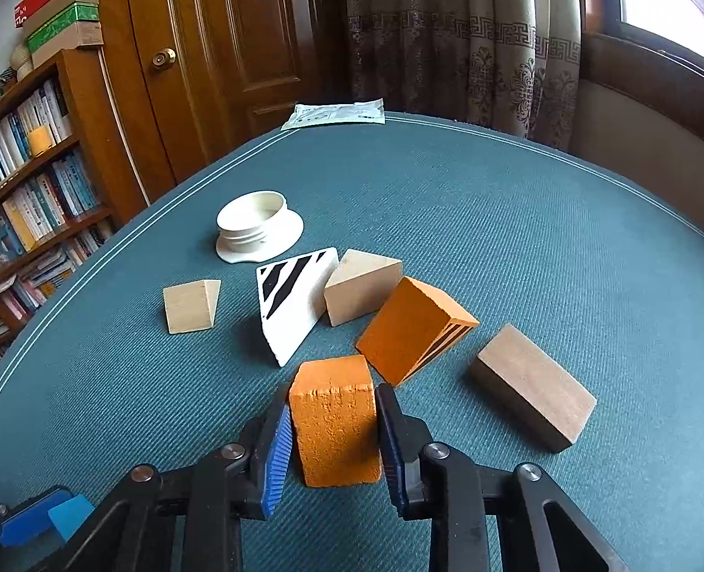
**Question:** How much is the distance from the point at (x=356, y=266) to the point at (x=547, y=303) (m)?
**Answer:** 0.11 metres

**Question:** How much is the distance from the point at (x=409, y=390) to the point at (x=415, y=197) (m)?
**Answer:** 0.16 metres

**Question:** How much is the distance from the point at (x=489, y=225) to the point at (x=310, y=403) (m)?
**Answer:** 0.18 metres

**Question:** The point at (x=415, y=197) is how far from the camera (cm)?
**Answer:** 24 centimetres

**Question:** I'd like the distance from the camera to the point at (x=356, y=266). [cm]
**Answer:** 14 centimetres

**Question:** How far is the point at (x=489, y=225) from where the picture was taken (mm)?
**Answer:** 208 millimetres

